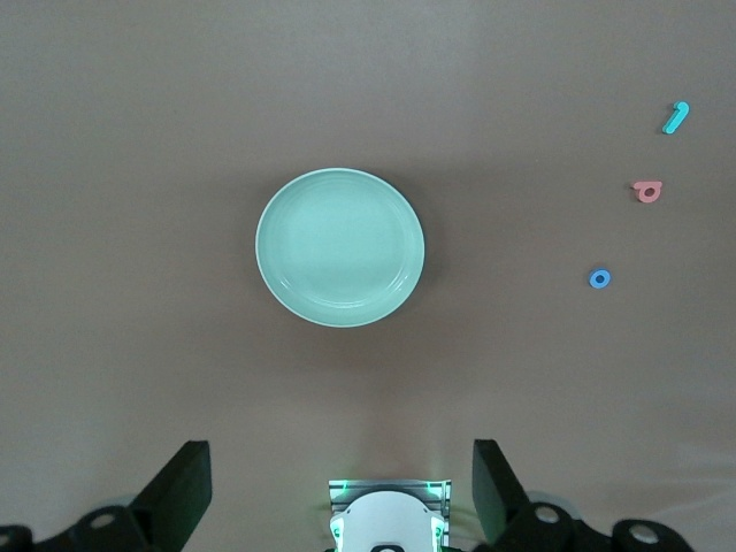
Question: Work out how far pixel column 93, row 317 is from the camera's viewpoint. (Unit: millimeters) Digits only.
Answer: 592

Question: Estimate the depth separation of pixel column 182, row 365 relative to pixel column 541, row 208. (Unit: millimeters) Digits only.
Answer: 95

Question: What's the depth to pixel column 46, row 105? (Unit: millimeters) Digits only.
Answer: 486

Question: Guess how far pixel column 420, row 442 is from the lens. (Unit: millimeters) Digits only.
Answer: 673

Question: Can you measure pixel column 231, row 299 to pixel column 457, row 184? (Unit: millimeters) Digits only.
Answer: 318

